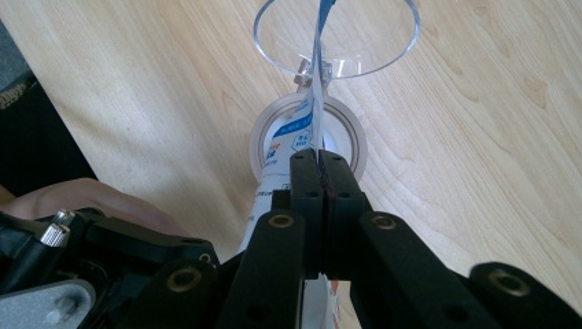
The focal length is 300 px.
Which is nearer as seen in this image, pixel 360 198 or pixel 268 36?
pixel 360 198

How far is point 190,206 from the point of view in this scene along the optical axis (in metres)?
0.278

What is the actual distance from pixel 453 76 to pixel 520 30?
0.094 metres

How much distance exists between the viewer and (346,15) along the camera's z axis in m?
0.301

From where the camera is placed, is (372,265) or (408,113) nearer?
(372,265)

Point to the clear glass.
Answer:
[336,33]

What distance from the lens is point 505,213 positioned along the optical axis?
305mm

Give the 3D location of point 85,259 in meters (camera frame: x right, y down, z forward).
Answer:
(-0.068, 0.032, 0.098)

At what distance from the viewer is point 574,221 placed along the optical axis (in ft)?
1.023

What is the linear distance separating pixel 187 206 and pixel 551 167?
0.374m

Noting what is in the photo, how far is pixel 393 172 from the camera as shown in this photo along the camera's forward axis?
29.7 cm

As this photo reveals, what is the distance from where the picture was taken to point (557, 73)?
12.55 inches

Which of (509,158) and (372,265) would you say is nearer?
(372,265)

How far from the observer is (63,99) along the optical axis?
0.274m

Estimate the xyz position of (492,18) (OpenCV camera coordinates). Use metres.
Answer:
(0.215, -0.155, 0.315)

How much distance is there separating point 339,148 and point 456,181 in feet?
0.553

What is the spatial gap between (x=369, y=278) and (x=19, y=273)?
11.6 cm

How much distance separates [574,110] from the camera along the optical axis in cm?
31.8
